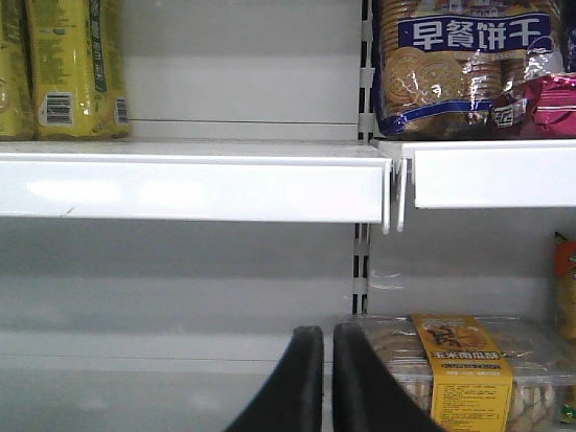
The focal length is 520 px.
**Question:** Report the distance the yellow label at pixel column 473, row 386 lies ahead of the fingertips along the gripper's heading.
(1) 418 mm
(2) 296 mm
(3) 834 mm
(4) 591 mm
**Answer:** 2

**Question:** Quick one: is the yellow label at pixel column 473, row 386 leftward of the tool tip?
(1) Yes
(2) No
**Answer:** 2

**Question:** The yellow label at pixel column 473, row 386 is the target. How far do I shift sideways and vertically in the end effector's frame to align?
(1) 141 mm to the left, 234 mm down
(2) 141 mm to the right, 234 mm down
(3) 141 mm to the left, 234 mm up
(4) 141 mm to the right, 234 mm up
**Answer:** 2

